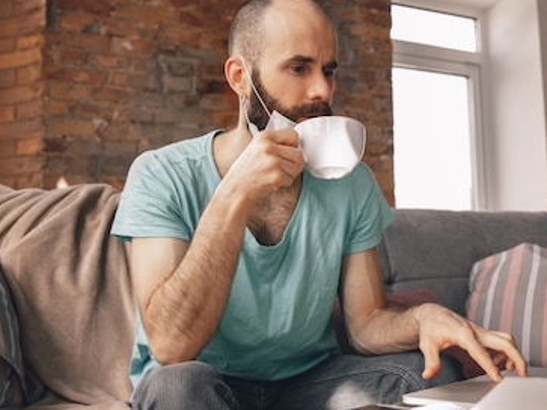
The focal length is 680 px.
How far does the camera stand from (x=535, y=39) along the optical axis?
3860mm

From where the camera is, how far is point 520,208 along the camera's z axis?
3859mm

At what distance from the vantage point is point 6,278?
4.76ft

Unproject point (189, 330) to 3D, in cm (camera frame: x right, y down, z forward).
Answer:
(-13, 20, 109)

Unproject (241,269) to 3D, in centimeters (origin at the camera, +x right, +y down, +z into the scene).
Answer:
(-6, 12, 125)

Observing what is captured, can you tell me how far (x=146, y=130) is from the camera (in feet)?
10.3

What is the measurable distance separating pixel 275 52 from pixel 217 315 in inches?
21.1

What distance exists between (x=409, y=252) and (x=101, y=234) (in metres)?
0.92

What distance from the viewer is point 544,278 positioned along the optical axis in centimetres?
190

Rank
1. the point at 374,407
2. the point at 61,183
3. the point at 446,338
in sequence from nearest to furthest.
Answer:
the point at 374,407 < the point at 446,338 < the point at 61,183

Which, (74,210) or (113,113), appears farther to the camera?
(113,113)

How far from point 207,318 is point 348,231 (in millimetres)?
416

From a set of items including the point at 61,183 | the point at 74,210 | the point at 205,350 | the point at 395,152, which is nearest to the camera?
the point at 205,350

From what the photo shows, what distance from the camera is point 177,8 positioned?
3.25 m

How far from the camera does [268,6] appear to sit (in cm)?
137

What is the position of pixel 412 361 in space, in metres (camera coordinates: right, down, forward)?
(0.23, 0.26, 1.10)

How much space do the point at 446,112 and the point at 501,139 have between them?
37 centimetres

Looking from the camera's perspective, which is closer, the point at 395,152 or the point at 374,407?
the point at 374,407

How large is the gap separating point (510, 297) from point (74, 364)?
1189 mm

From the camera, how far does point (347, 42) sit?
3513 mm

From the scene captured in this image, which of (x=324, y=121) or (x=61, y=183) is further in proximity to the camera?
(x=61, y=183)

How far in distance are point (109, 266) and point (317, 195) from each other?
528 mm

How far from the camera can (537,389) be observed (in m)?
0.48
